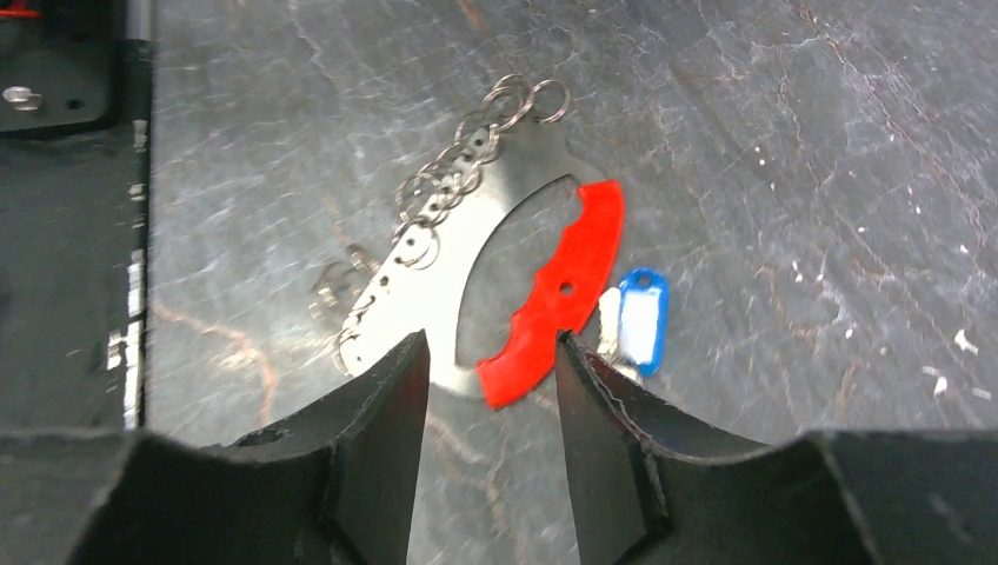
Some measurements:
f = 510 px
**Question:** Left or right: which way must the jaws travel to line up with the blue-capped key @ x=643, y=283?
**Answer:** Right for the blue-capped key @ x=643, y=283.

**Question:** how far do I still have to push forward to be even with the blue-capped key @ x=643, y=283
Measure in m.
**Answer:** Around 0.06 metres forward.

